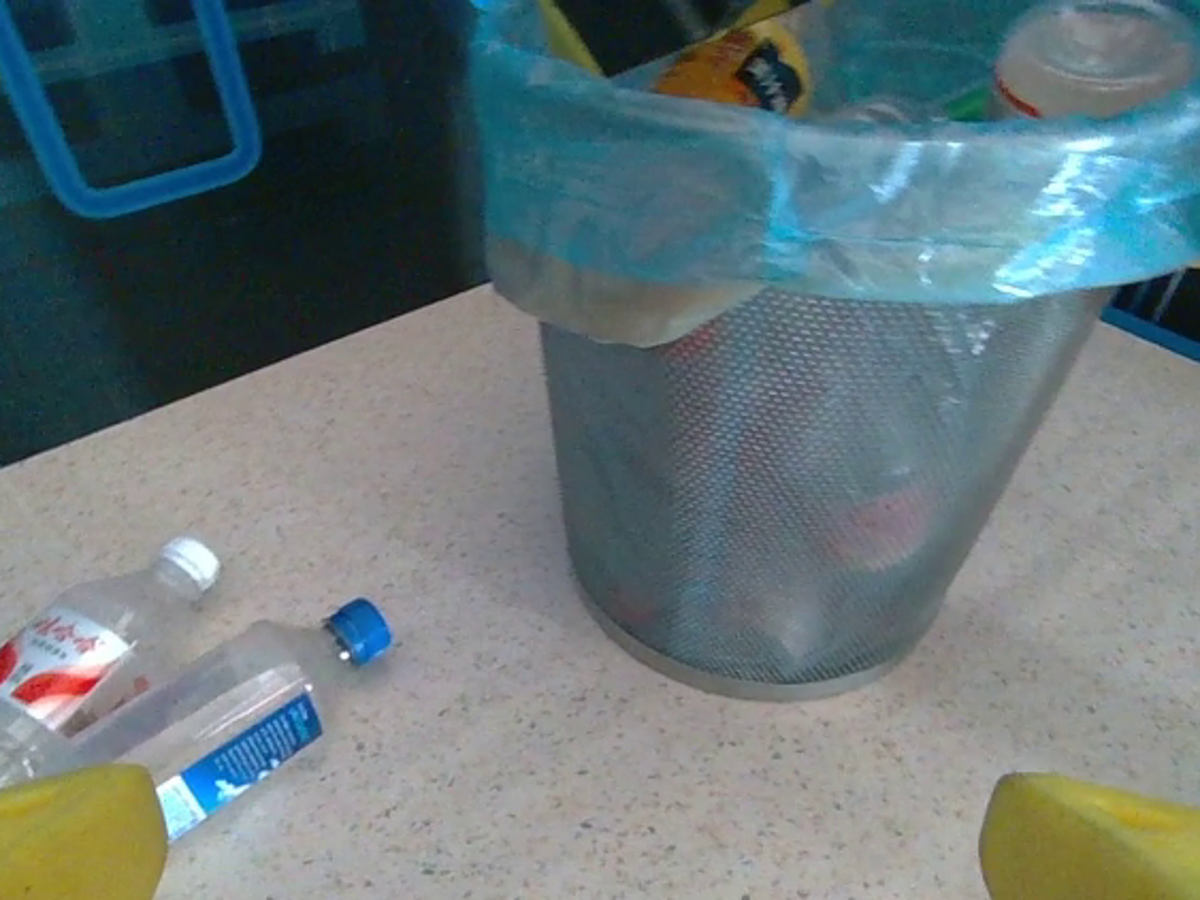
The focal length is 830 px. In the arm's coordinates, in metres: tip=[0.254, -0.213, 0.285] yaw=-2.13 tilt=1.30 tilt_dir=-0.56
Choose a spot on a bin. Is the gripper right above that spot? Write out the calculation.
Bin: pixel (791, 491)
Spot straight below the gripper: below the picture
Gap right in the picture ≈ 0.081 m
Gap up in the picture ≈ 0.190 m
Picture right, in the arm's axes = (cos(yaw), sin(yaw)) = (cos(-2.13), sin(-2.13)) = (-0.531, -0.848)
Picture up, in the arm's axes = (-sin(yaw), cos(yaw)) = (0.848, -0.531)
Move = gap right × picture right + gap up × picture up = 0.081 × (-0.531, -0.848) + 0.190 × (0.848, -0.531) = (0.118, -0.170) m
Target = tip + move = (0.254, -0.213) + (0.118, -0.170) = (0.372, -0.383) m
Length of the move = √(0.118² + (-0.170)²) = 0.207 m
Lined up (within 0.02 m)? 0.207 ≥ 0.02, so no
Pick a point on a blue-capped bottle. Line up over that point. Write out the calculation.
Blue-capped bottle: pixel (248, 736)
Spot straight below the gripper: below the picture
Gap right in the picture ≈ -0.146 m
Gap up in the picture ≈ 0.154 m
Picture right, in the arm's axes = (cos(yaw), sin(yaw)) = (cos(-2.13), sin(-2.13)) = (-0.531, -0.848)
Picture up, in the arm's axes = (-sin(yaw), cos(yaw)) = (0.848, -0.531)
Move = gap right × picture right + gap up × picture up = -0.146 × (-0.531, -0.848) + 0.154 × (0.848, -0.531) = (0.208, 0.042) m
Target = tip + move = (0.254, -0.213) + (0.208, 0.042) = (0.462, -0.171) m
Length of the move = √(0.208² + 0.042²) = 0.212 m
Lined up before moving (within 0.02 m)? 0.212 ≥ 0.02, so no
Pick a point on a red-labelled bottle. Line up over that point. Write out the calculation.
Red-labelled bottle: pixel (56, 662)
Spot straight below the gripper: below the picture
Gap right in the picture ≈ -0.236 m
Gap up in the picture ≈ 0.180 m
Picture right, in the arm's axes = (cos(yaw), sin(yaw)) = (cos(-2.13), sin(-2.13)) = (-0.531, -0.848)
Picture up, in the arm's axes = (-sin(yaw), cos(yaw)) = (0.848, -0.531)
Move = gap right × picture right + gap up × picture up = -0.236 × (-0.531, -0.848) + 0.180 × (0.848, -0.531) = (0.278, 0.105) m
Target = tip + move = (0.254, -0.213) + (0.278, 0.105) = (0.532, -0.108) m
Length of the move = √(0.278² + 0.105²) = 0.297 m
Lined up before moving (within 0.02 m)? 0.297 ≥ 0.02, so no
